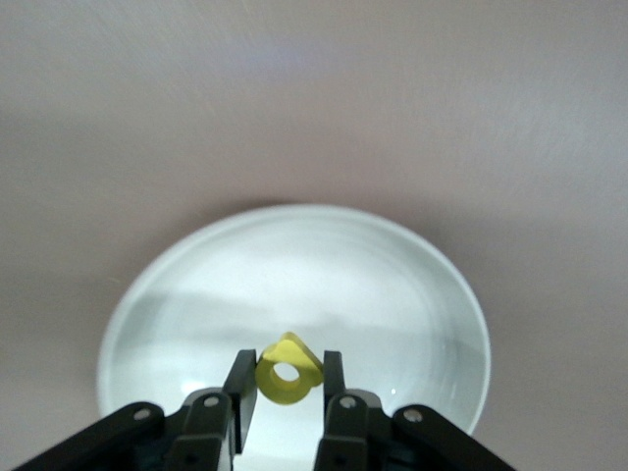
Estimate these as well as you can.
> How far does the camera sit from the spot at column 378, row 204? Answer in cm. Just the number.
19.9
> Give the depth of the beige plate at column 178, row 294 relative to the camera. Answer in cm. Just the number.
19.1
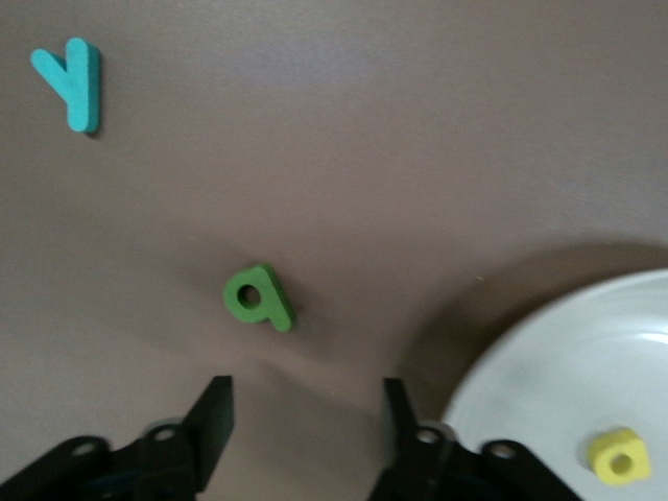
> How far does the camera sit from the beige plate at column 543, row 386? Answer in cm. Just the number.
19.0
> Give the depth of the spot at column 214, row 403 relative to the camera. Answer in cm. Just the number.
13.3
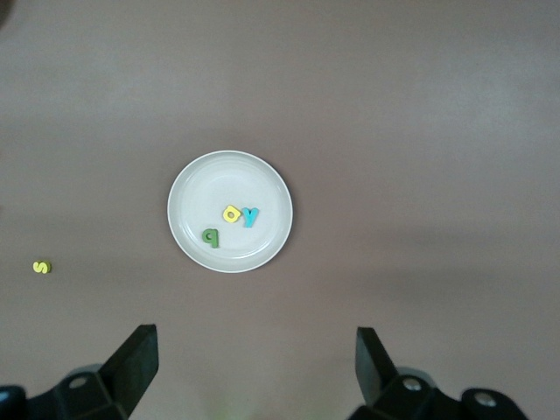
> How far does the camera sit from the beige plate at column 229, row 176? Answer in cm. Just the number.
54.5
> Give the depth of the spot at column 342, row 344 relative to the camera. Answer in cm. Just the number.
60.4
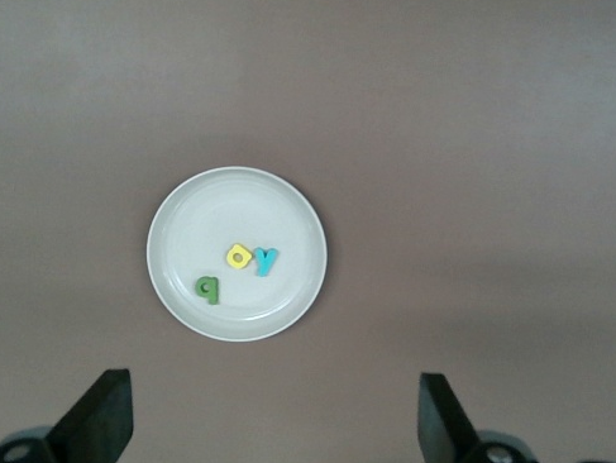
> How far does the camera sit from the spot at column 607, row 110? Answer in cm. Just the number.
53.0
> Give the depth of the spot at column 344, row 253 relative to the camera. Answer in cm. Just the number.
56.5
